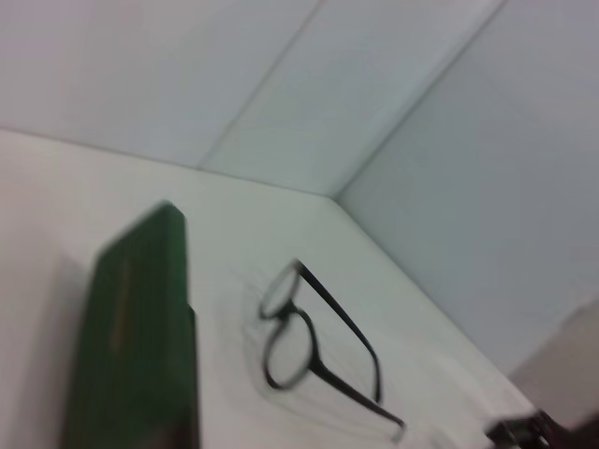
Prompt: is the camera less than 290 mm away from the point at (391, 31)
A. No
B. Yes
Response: A

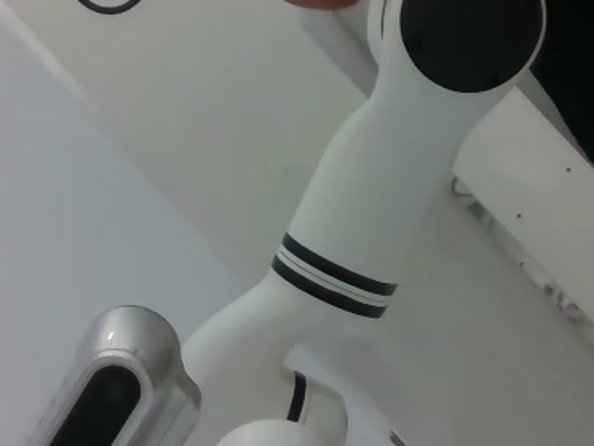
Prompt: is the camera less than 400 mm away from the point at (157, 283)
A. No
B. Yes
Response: A

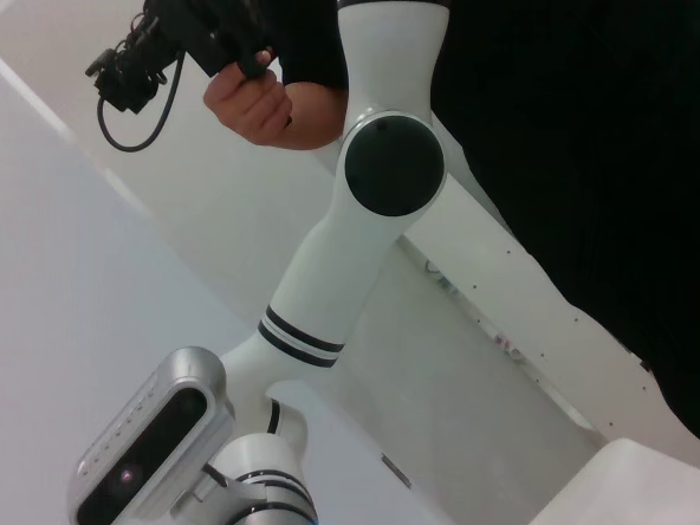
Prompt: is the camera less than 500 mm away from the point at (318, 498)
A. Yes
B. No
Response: B

